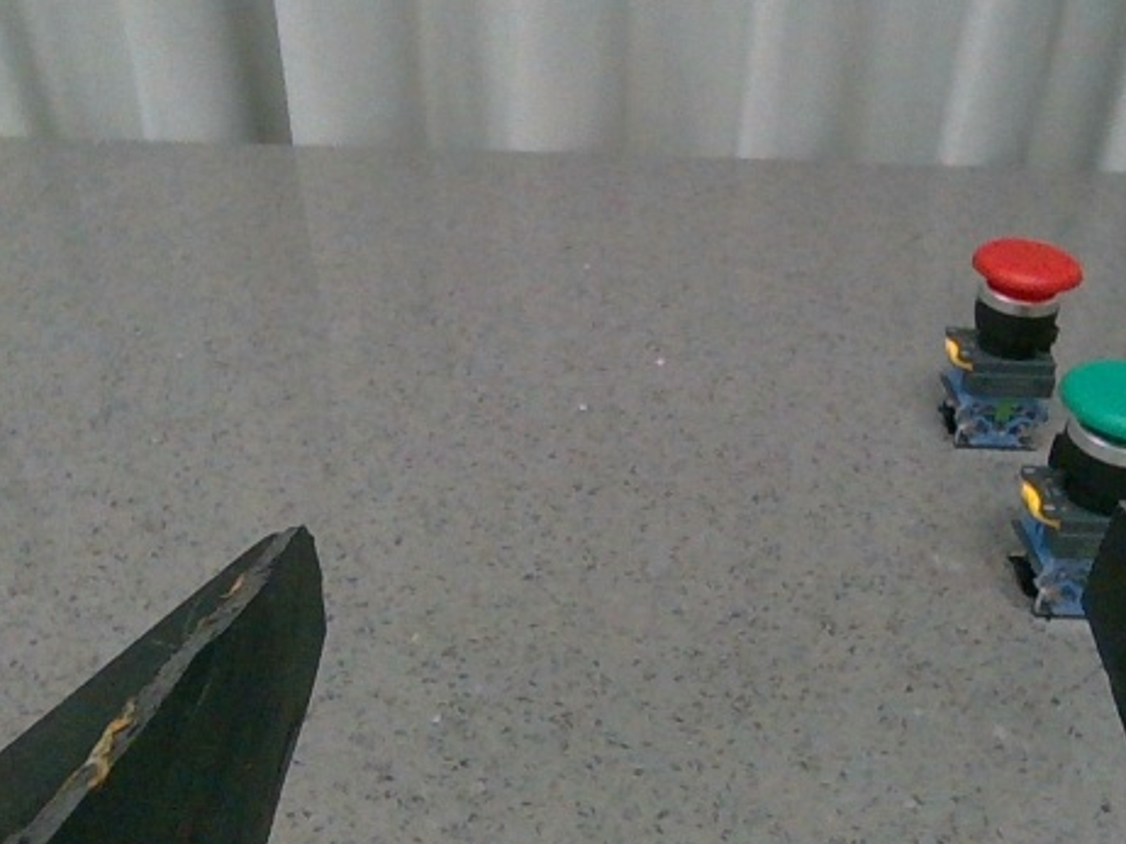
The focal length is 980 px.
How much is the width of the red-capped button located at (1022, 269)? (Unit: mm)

37 mm

